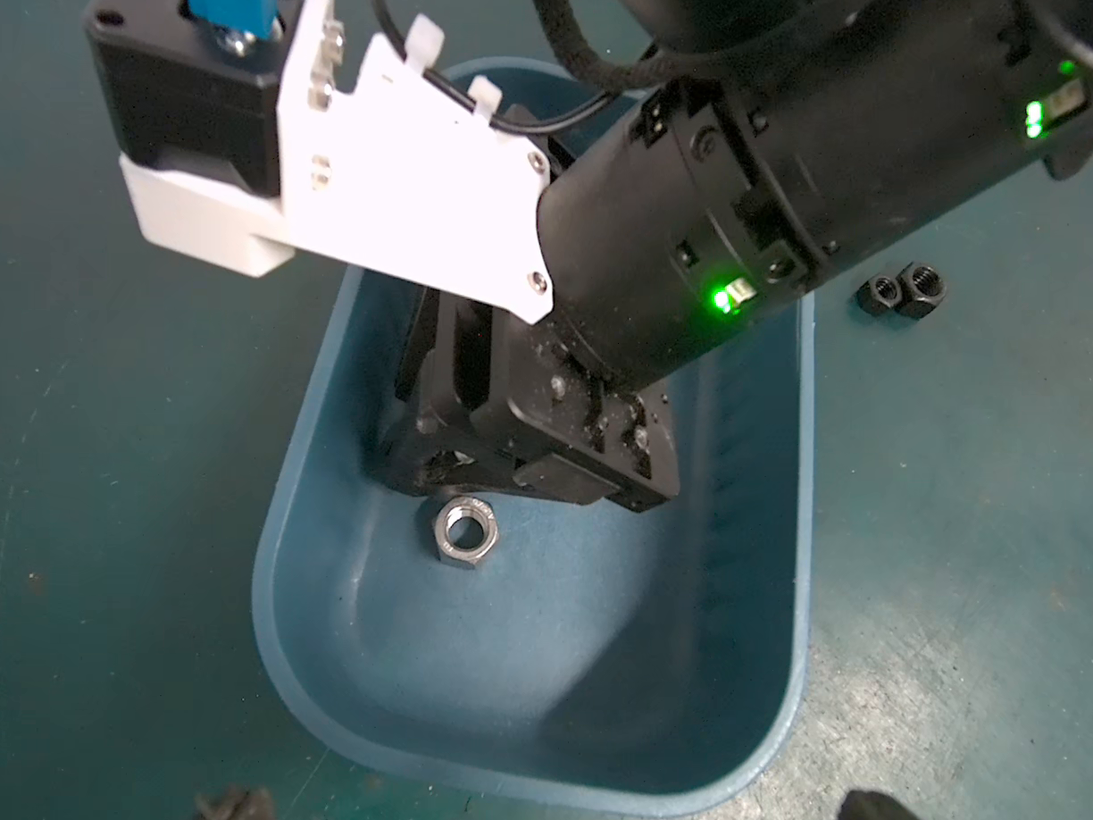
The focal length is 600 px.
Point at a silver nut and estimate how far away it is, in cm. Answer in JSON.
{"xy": [466, 531], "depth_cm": 23.7}
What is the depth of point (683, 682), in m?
0.231
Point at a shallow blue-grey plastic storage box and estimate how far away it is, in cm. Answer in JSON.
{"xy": [591, 672], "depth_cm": 22.9}
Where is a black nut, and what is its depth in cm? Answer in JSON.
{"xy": [924, 285], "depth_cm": 31.1}
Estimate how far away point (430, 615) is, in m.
0.225
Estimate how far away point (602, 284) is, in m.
0.141
